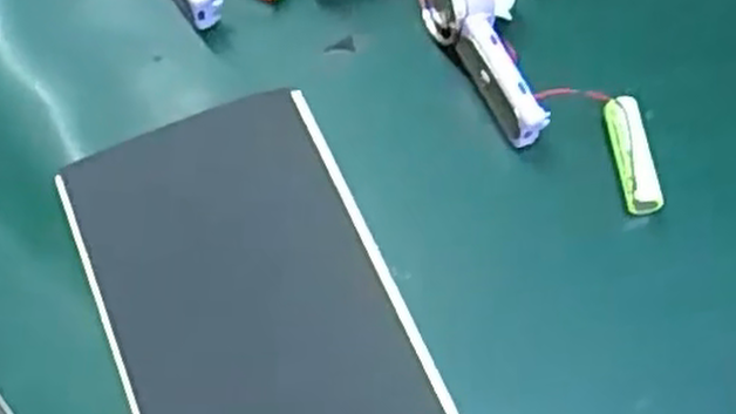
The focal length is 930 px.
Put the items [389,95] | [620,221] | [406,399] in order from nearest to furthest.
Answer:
1. [406,399]
2. [620,221]
3. [389,95]

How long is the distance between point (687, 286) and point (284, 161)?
0.566 ft

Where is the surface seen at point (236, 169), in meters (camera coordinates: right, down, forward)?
(-0.055, -0.016, 0.394)

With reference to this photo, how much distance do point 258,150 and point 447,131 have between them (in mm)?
84

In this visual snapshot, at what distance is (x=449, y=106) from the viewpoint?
41.6 cm

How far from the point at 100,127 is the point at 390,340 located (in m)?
0.17

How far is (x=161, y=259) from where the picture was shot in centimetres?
37.9

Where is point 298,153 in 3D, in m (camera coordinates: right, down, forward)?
(-0.029, -0.023, 0.397)

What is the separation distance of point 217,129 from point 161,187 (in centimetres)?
3.6

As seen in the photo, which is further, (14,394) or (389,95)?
(389,95)

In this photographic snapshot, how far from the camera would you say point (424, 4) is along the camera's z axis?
0.42 meters

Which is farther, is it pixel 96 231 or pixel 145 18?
pixel 145 18

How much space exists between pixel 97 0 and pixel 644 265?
0.29 m

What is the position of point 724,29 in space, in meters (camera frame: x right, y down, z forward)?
(0.164, -0.082, 0.420)

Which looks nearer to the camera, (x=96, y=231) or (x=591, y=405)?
(x=591, y=405)

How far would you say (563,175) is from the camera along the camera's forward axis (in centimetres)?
39.7

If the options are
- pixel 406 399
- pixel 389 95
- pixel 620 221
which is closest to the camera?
pixel 406 399

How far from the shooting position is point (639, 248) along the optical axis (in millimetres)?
377

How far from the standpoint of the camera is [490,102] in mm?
399

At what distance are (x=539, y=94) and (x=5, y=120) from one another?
0.25 meters

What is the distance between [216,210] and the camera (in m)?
0.39

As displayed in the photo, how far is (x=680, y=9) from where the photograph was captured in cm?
42.2

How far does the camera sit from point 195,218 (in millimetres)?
384
